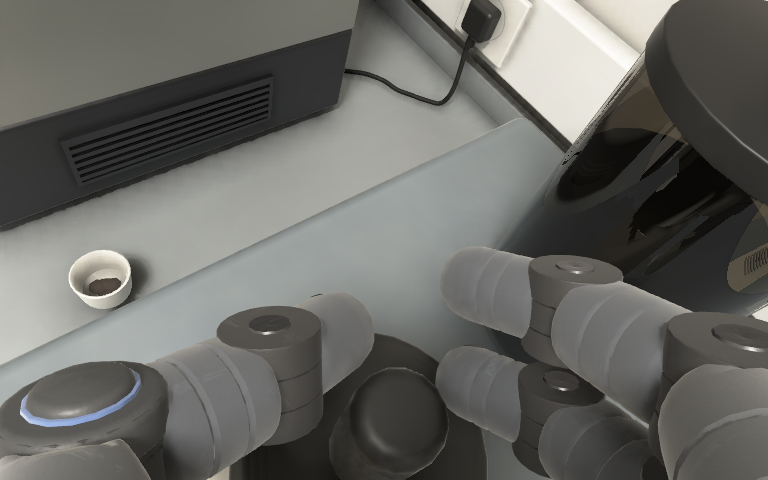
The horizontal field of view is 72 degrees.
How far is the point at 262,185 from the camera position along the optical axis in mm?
566

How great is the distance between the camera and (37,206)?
1.542 ft

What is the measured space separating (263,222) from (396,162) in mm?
181

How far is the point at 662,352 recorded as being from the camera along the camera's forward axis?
0.302 feet

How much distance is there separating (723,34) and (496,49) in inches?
17.66

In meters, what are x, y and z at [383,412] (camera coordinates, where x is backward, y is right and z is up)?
(-0.127, 0.000, -0.042)

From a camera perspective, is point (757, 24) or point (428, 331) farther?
point (428, 331)

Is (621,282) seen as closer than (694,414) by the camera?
No

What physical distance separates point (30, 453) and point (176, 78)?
1.439ft

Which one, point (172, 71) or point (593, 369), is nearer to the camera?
point (593, 369)

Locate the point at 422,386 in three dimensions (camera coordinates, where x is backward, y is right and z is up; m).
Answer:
(-0.133, 0.010, -0.037)

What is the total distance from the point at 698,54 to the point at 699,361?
5.53 inches

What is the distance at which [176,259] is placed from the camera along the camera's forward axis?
1.634 feet

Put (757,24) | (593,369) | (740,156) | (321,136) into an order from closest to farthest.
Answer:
(593,369)
(740,156)
(757,24)
(321,136)

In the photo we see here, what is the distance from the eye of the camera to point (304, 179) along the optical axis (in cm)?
58.4

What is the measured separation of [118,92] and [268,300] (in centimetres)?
26.0

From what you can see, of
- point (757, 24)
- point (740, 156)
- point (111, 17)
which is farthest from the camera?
point (111, 17)

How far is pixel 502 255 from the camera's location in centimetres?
13.5

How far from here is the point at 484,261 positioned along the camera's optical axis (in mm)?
135

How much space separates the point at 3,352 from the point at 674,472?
1.624 ft

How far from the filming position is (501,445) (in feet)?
0.912

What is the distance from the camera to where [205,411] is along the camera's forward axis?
0.325ft

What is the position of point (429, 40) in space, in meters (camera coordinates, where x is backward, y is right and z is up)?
(-0.737, 0.064, 0.281)
